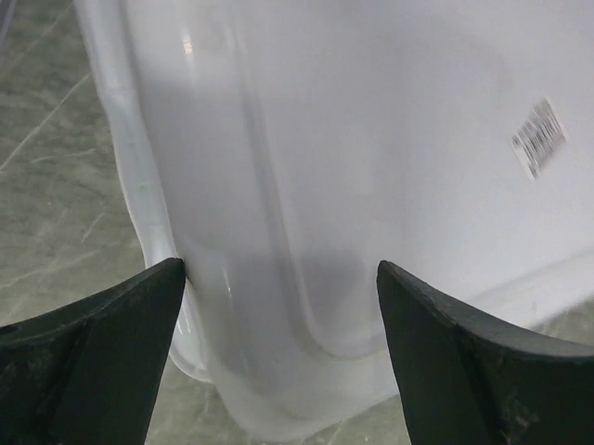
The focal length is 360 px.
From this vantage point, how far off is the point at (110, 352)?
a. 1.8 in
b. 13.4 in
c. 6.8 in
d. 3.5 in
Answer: d.
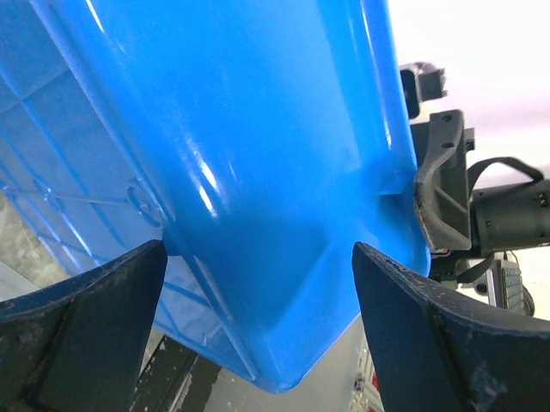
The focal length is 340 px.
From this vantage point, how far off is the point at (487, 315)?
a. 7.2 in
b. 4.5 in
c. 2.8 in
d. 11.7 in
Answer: c.
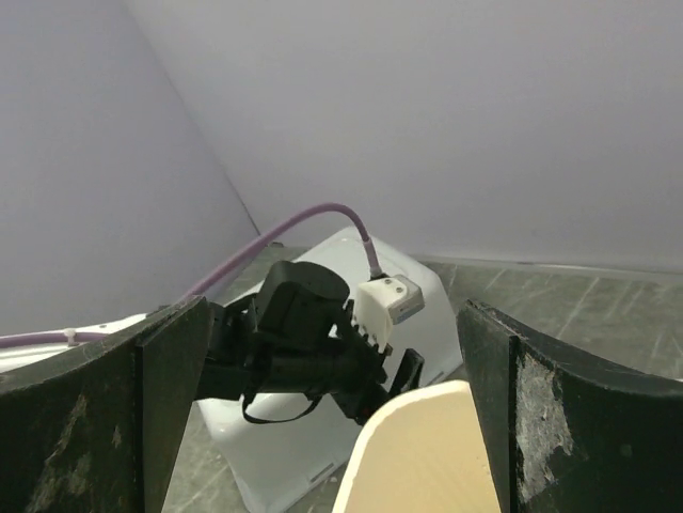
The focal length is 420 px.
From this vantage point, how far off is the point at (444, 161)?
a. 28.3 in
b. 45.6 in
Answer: a.
